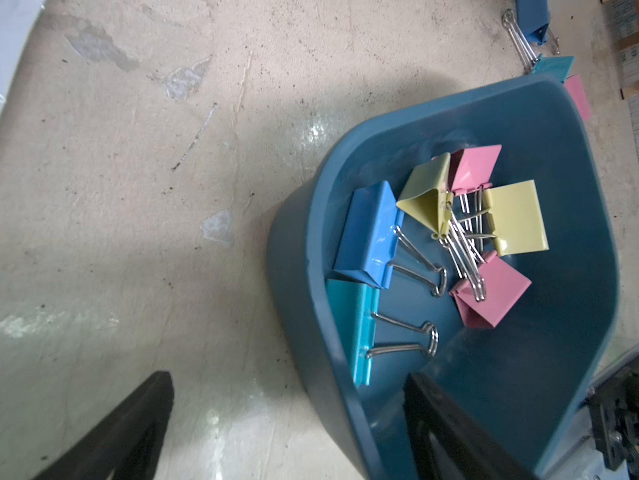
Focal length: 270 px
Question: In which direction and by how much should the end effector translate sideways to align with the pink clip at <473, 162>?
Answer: 0.124 metres to the right.

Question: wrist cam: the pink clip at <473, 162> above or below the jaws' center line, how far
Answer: 0.045 metres up.

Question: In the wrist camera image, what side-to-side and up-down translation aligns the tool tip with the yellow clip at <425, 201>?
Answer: 0.078 metres to the right, 0.032 metres up.

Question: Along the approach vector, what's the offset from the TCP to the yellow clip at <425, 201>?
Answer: 0.092 metres.

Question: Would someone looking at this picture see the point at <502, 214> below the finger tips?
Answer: No.

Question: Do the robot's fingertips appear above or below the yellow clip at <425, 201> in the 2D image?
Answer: Below.

